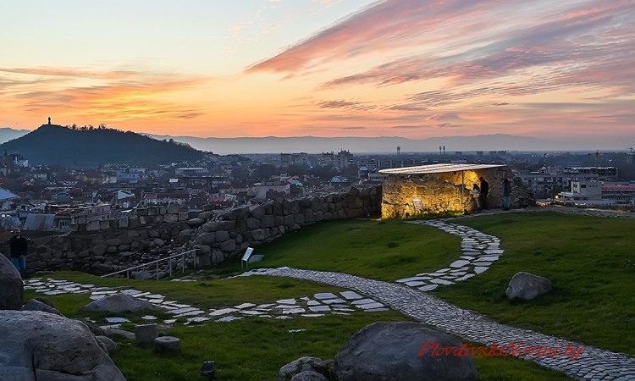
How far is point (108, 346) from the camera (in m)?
6.336
